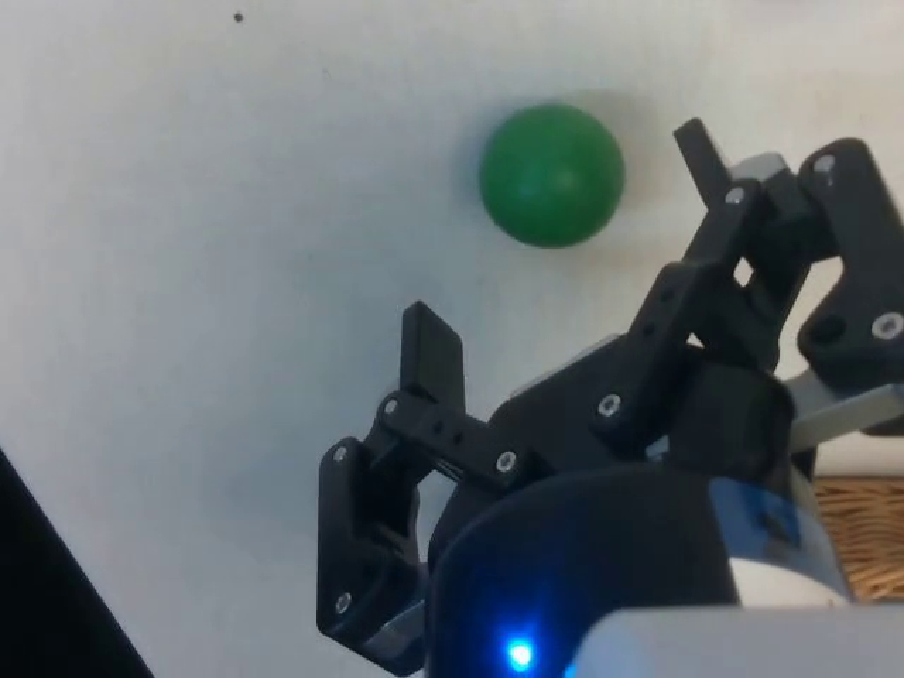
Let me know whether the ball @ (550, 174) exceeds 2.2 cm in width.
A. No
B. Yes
B

